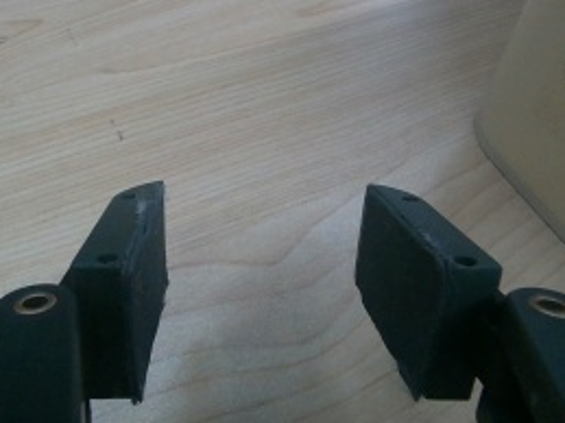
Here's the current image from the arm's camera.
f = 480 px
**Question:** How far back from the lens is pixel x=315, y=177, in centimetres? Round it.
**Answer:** 16

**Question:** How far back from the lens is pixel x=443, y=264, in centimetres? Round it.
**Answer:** 8

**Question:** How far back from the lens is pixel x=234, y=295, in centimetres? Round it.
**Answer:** 14

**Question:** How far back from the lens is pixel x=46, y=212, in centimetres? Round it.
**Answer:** 15

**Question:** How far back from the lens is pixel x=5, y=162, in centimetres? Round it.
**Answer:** 16

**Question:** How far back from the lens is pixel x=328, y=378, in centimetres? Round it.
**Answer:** 12

